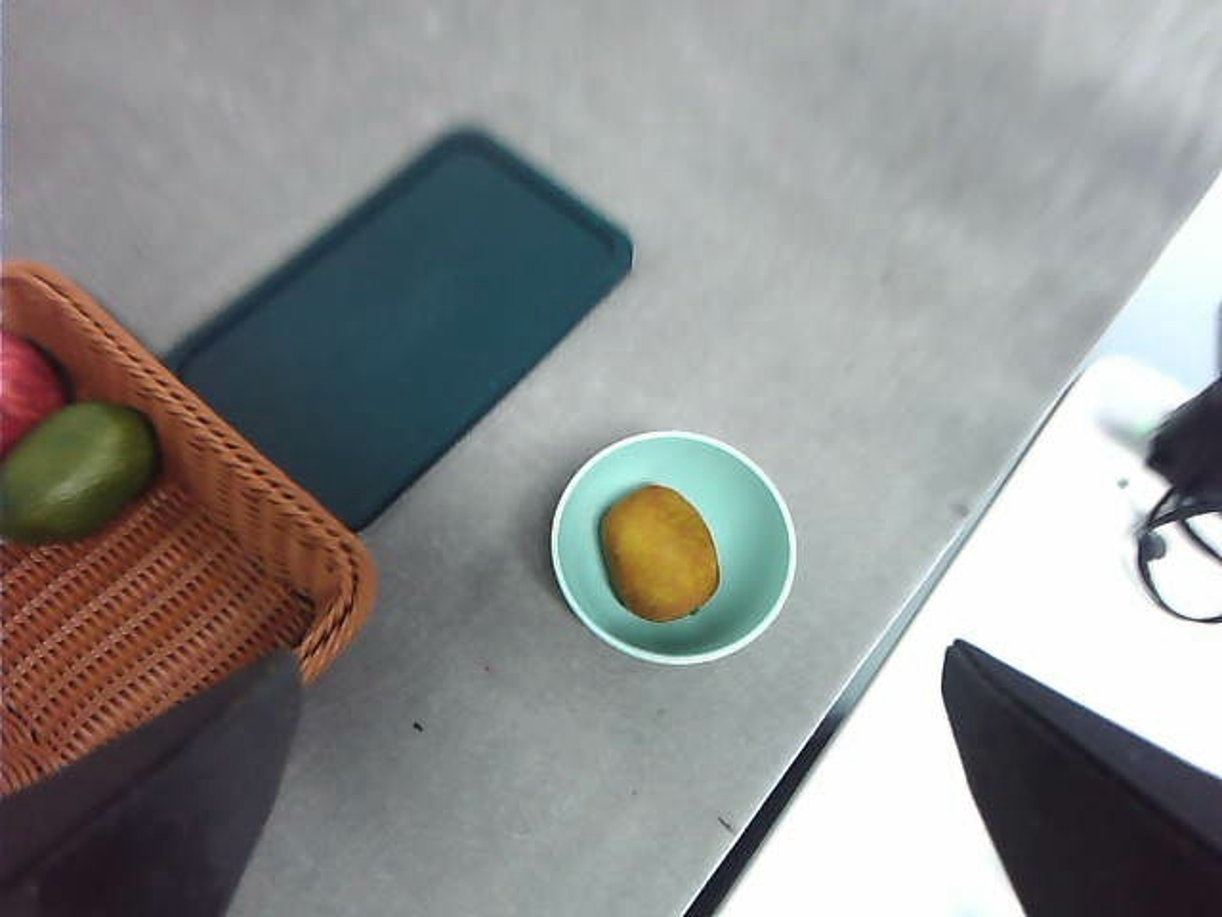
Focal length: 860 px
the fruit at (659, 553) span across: 0.055 m
